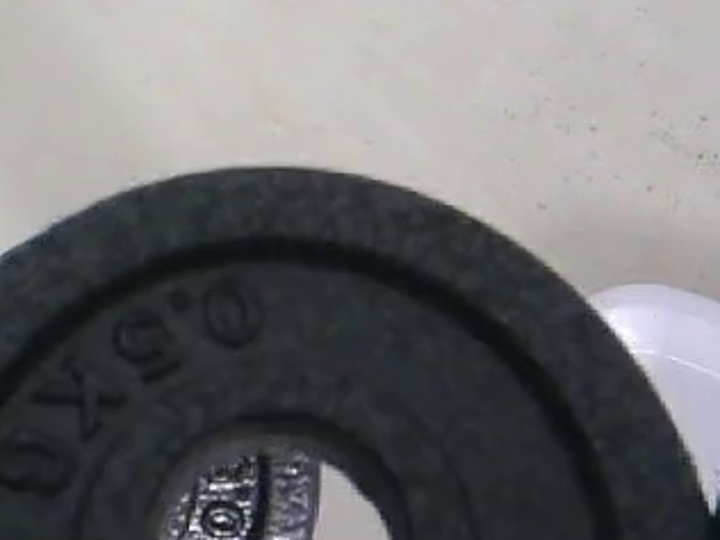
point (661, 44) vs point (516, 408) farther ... point (661, 44)
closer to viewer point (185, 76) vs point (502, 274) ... point (502, 274)
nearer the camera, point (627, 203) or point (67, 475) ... point (67, 475)
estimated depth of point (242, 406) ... 9.9 cm
